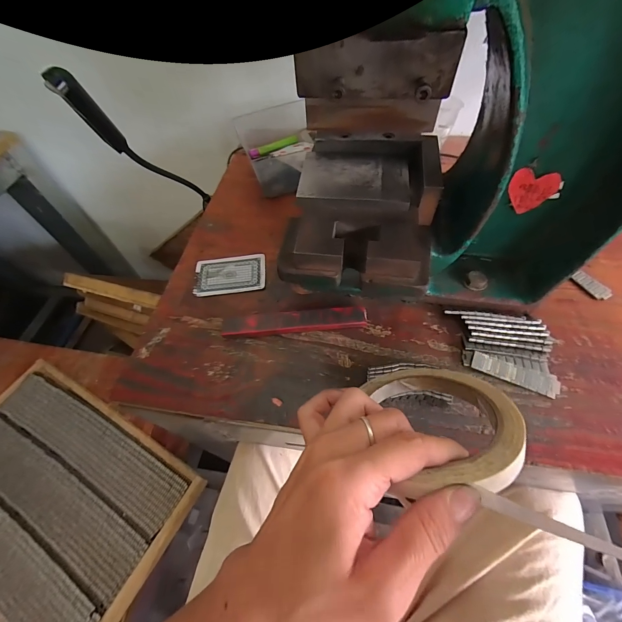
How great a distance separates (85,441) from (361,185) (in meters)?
0.54

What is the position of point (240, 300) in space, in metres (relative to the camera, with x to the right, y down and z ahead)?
(-0.081, -0.012, 0.358)

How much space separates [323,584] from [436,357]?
22.8cm

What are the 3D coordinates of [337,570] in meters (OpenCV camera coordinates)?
(0.011, 0.103, 0.123)

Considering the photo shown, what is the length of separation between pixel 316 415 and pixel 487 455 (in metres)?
0.09

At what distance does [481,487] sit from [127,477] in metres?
0.49

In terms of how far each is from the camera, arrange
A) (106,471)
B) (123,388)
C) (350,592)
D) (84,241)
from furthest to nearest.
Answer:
1. (84,241)
2. (106,471)
3. (123,388)
4. (350,592)

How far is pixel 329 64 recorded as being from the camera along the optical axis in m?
0.20

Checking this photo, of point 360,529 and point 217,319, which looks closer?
point 360,529

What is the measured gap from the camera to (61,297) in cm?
117.5

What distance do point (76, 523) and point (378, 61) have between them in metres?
0.62

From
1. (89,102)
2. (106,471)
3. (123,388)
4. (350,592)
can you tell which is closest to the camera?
(350,592)

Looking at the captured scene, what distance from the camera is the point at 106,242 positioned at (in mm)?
881

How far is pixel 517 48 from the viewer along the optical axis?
0.531ft

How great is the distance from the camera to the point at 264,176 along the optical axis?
441 millimetres

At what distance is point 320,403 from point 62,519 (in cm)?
47.6

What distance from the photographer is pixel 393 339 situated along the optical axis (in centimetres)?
32.3

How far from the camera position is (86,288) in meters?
0.62

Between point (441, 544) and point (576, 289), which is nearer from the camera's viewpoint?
point (441, 544)

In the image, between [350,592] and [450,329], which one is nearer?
[350,592]

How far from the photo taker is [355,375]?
0.30 m

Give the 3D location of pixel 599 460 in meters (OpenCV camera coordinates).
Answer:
(0.233, 0.121, 0.252)

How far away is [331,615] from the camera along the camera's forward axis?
0.12 meters
